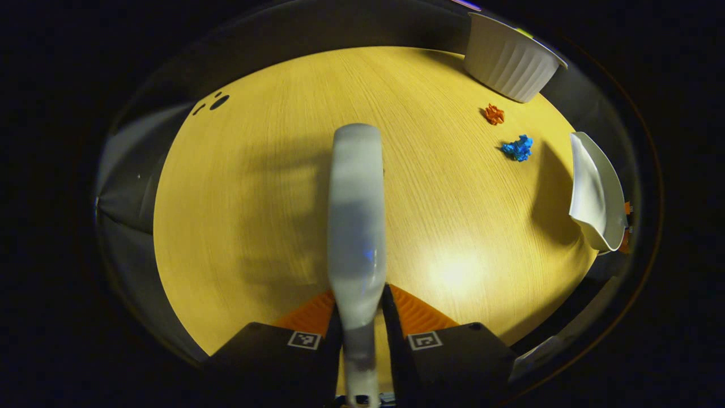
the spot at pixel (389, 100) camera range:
186mm.
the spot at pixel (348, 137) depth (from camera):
104mm.
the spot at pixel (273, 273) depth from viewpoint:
151mm.
